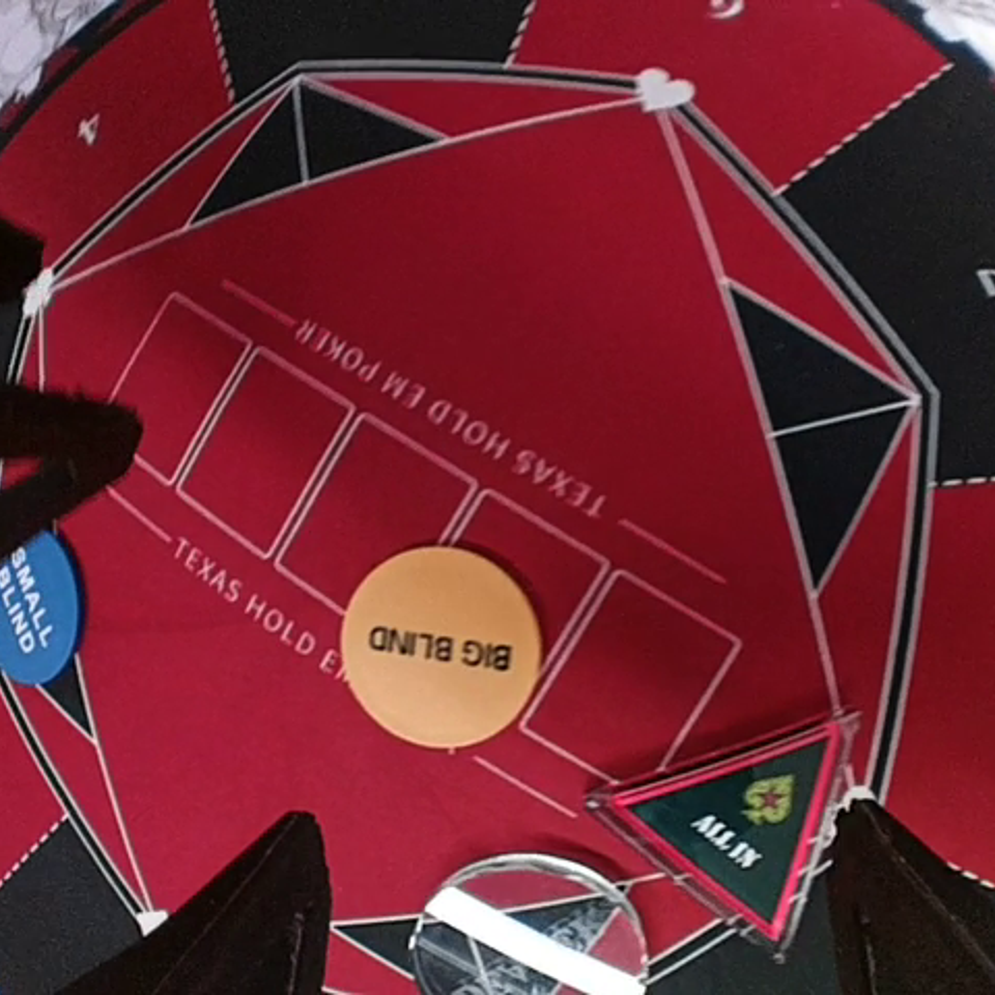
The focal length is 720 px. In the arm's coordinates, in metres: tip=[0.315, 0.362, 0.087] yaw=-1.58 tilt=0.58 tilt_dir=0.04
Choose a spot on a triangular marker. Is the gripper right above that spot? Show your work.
Triangular marker: pixel (730, 823)
Going straight down, the gripper lands at: (588, 743)
Gap right in the picture ≈ 0.034 m
Gap up in the picture ≈ -0.021 m
Picture right, in the arm's axes = (cos(yaw), sin(yaw)) = (cos(-1.58), sin(-1.58)) = (-0.009, -1.000)
Picture up, in the arm's axes = (-sin(yaw), cos(yaw)) = (1.000, -0.009)
Move = gap right * picture right + gap up * picture up = 0.034 * (-0.009, -1.000) + (-0.021) * (1.000, -0.009) = (-0.021, -0.034) m
Target = tip + move = (0.315, 0.362) + (-0.021, -0.034) = (0.294, 0.328) m
Distance to move = sqrt((-0.021)^2 + (-0.034)^2) = 0.040 m
Lined up (within 0.02 m)? 0.040 >= 0.02, so no
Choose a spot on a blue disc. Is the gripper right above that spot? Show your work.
Blue disc: pixel (32, 600)
Going straight down, the gripper lands at: (588, 743)
Gap right in the picture ≈ -0.166 m
Gap up in the picture ≈ 0.030 m
Picture right, in the arm's axes = (cos(yaw), sin(yaw)) = (cos(-1.58), sin(-1.58)) = (-0.009, -1.000)
Picture up, in the arm's axes = (-sin(yaw), cos(yaw)) = (1.000, -0.009)
Move = gap right * picture right + gap up * picture up = -0.166 * (-0.009, -1.000) + 0.030 * (1.000, -0.009) = (0.031, 0.166) m
Target = tip + move = (0.315, 0.362) + (0.031, 0.166) = (0.346, 0.528) m
Distance to move = sqrt(0.031^2 + 0.166^2) = 0.169 m
Lined up (within 0.02 m)? 0.169 >= 0.02, so no
